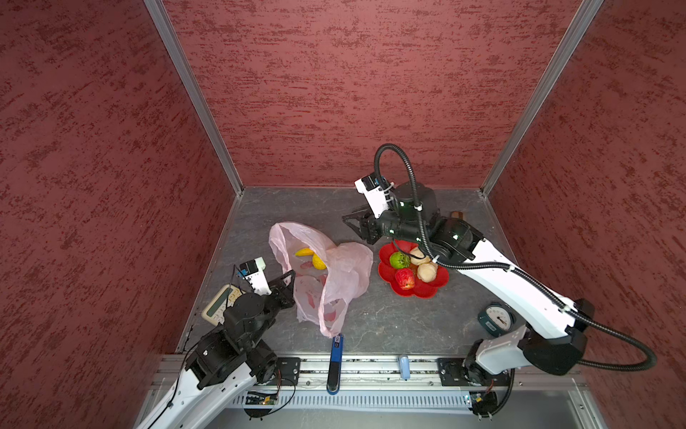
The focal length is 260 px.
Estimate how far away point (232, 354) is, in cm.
49.7
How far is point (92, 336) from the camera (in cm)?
56.5
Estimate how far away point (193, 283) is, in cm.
93.5
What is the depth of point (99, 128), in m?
0.576
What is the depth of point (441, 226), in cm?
49.0
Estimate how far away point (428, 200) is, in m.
0.449
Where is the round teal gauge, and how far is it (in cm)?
(494, 321), 80.2 cm
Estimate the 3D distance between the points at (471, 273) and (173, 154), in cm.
90.7
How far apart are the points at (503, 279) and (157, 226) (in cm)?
87.7
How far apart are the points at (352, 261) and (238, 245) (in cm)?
52.9
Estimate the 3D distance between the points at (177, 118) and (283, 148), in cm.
38.2
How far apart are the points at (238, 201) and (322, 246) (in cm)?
67.0
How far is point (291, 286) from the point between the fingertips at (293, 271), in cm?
4.7
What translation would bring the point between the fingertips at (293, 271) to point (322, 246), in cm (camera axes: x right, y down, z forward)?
7.4, -6.4, 5.0
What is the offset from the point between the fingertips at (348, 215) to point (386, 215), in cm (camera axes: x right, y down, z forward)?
8.2, 0.0, -8.7
